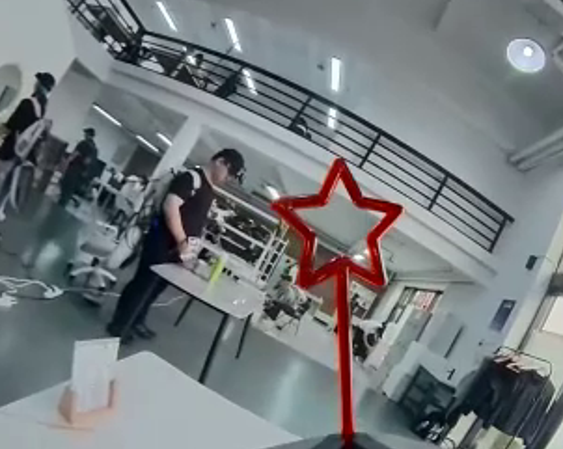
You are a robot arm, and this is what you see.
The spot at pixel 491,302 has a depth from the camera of 3.2 m.
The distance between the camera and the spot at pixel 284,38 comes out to 6.3 m.
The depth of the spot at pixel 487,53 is 3.7 m.
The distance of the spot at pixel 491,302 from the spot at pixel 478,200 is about 1.8 m.
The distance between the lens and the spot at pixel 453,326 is 3.6 m.
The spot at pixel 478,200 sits 4.1 m from the camera.
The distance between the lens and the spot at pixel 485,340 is 2.8 m.
